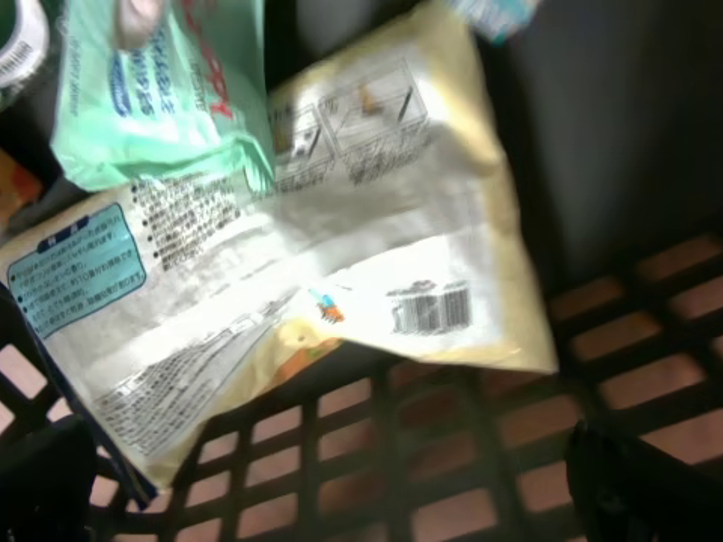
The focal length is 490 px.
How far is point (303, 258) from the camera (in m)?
0.15
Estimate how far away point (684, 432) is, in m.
0.14
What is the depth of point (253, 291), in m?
0.16
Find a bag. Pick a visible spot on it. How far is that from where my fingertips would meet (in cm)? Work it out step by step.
Where the fingertips would meet: at (321, 445), depth ≈ 9.5 cm
Bag: at (193, 285), depth ≈ 16.6 cm
Forward = object depth - fingertip depth = 16.6 - 9.5 = 7.1 cm
Right of the fingertips ≈ -4.4 cm
Down from the fingertips ≈ -2.9 cm
Distance = √(forward² + right² + down²) = √(7.1² + (-4.4)² + (-2.9)²) = 8.8 cm
